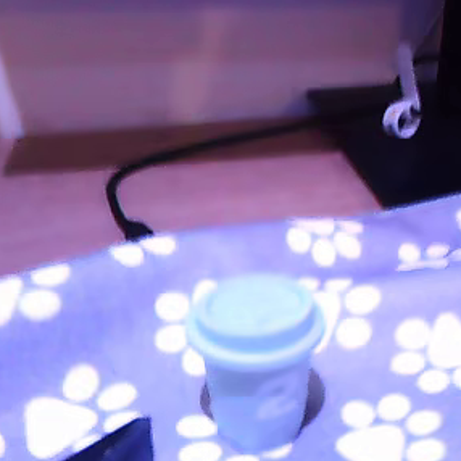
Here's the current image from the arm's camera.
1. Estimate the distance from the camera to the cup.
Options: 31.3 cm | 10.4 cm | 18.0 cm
18.0 cm
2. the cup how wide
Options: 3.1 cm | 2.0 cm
3.1 cm
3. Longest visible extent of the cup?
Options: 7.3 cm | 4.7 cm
4.7 cm
